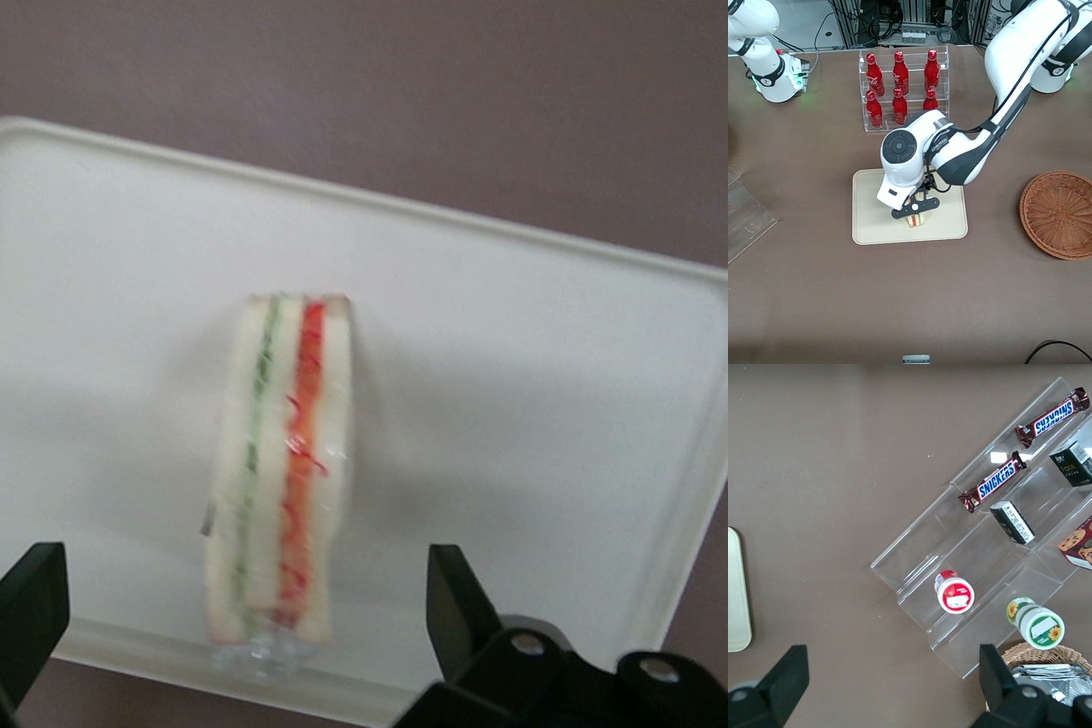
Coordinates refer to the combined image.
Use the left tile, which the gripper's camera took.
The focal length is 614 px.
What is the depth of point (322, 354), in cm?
25.6
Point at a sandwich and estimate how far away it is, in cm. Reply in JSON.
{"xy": [282, 482], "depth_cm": 23.3}
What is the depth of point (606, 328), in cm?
28.4
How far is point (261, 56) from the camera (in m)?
0.270
